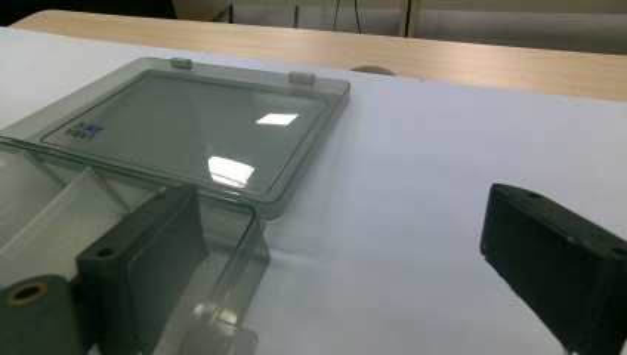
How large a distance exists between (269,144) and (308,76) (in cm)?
6.8

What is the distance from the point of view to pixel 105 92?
10.33 inches

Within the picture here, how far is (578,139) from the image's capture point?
0.643 ft

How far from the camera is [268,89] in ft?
0.843

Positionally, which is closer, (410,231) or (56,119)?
(410,231)

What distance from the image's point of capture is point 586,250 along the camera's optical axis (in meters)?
0.061

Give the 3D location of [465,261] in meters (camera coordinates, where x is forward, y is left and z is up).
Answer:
(0.156, -0.074, -0.041)

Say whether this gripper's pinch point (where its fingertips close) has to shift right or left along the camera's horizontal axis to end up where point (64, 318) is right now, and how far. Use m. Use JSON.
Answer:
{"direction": "left", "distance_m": 0.050}

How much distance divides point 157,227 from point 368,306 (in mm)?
108

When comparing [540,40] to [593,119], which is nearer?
[593,119]

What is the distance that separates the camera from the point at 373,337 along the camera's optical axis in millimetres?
139

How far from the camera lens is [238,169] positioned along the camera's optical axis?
20.6 cm

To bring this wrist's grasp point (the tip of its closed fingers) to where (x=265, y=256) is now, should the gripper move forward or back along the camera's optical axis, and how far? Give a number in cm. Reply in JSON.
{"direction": "forward", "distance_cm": 5.3}

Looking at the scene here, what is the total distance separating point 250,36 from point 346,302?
1.074 feet

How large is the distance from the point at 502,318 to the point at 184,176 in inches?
7.40

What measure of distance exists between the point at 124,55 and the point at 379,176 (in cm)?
29.5

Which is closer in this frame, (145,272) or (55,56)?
(145,272)

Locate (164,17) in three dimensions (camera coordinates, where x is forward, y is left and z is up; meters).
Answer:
(1.151, 0.533, 0.576)

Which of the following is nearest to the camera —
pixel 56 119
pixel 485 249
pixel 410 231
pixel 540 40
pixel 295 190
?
pixel 485 249

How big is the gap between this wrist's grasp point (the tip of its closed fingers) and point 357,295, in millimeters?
64

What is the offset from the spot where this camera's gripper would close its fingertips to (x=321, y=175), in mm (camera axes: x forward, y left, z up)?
(88, 3, 8)

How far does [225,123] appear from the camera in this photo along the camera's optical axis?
0.237 m

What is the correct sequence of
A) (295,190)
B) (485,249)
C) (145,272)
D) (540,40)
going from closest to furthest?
(145,272) < (485,249) < (295,190) < (540,40)

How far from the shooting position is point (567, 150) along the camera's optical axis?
19.1cm

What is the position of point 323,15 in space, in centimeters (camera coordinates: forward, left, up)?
(162.3, -5.2, 81.7)

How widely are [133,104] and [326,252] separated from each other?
20.2cm

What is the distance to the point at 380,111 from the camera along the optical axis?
0.232 m
